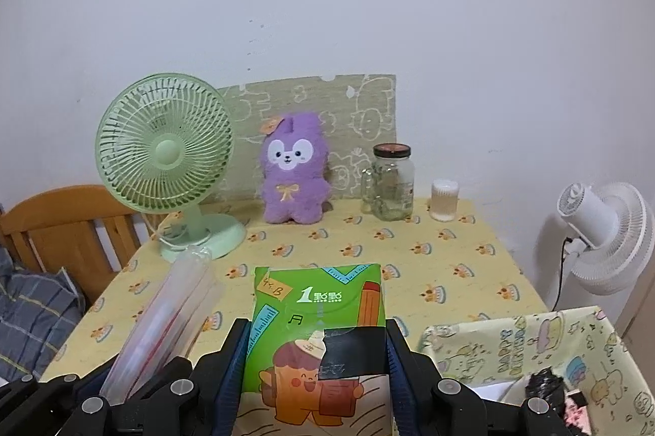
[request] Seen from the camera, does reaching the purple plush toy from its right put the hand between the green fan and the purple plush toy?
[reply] no
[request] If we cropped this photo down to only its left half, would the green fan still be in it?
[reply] yes
